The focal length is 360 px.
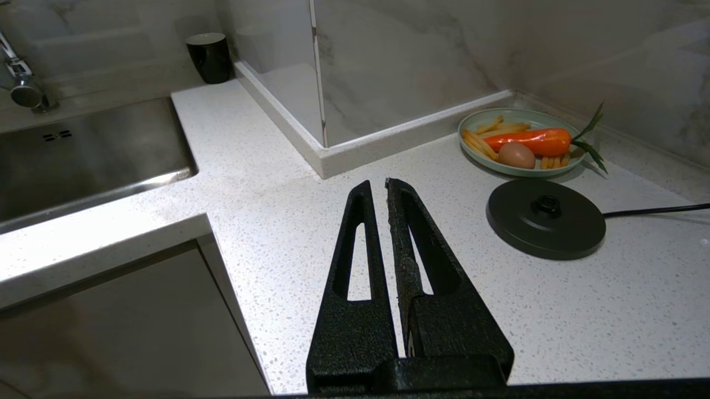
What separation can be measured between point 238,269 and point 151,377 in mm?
375

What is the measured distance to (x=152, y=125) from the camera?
0.854m

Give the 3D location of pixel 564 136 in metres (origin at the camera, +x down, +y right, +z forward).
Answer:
(-0.095, 0.311, 0.527)

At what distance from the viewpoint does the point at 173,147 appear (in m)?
0.906

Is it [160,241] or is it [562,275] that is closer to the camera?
[562,275]

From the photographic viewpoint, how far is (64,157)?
80.6 centimetres

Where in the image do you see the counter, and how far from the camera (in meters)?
(278,221), 0.483 meters

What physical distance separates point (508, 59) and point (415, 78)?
0.676 ft

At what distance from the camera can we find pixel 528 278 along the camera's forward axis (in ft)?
1.287

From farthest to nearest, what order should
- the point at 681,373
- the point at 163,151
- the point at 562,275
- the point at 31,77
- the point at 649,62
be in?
the point at 163,151
the point at 31,77
the point at 649,62
the point at 562,275
the point at 681,373

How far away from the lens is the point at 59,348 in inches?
19.97

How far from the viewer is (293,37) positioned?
0.490 metres

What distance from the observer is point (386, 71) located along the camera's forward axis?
51.4cm

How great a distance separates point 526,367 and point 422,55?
424 mm

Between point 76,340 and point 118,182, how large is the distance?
0.487 metres

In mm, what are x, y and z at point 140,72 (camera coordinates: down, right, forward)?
(-308, -516, 864)

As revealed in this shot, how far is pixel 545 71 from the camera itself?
0.600 meters

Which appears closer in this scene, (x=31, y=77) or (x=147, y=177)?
(x=31, y=77)
